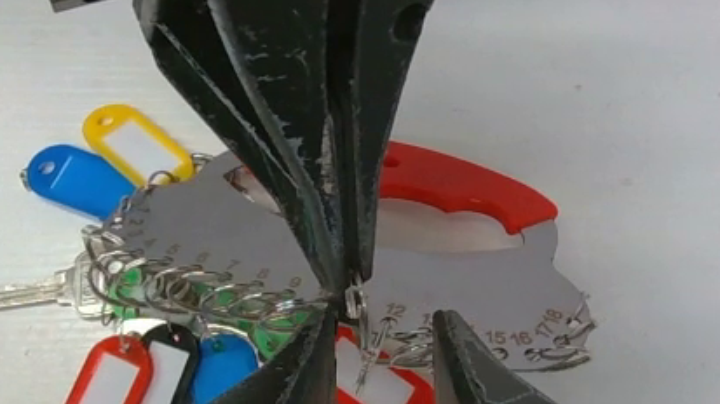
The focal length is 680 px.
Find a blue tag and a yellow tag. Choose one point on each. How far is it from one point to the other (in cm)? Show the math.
Blue tag: pixel (74, 178), depth ≈ 24.2 cm
Yellow tag: pixel (121, 134), depth ≈ 25.2 cm
Difference across the image ≈ 2.1 cm
Depth difference = 25.2 - 24.2 = 1.0 cm
Total distance = sqrt(difference across the image^2 + depth difference^2) = sqrt(2.1^2 + 1.0^2) = 2.3 cm
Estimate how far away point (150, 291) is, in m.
0.201
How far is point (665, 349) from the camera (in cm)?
23.3
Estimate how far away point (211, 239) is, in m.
0.204
